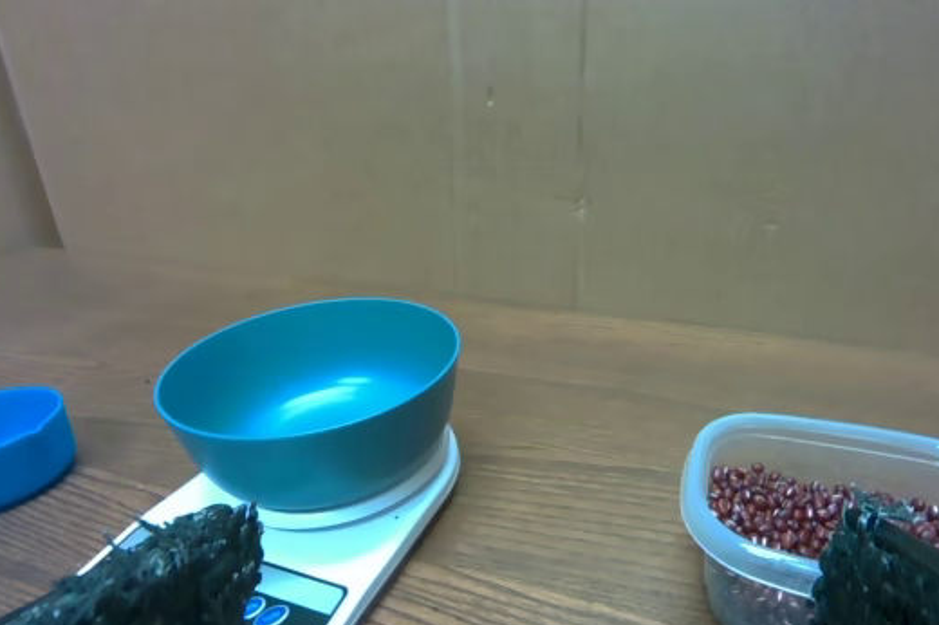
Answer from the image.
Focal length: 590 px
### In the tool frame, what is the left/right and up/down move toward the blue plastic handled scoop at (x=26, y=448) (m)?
0.334 left and 0.155 down

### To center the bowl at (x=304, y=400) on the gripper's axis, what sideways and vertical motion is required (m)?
0.172 left and 0.146 down

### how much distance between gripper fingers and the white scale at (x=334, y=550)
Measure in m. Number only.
0.261

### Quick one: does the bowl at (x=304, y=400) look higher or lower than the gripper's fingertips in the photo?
higher

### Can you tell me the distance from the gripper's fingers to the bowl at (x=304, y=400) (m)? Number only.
0.354

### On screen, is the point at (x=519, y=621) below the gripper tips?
yes

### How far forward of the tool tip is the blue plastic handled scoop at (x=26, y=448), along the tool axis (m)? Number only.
0.227

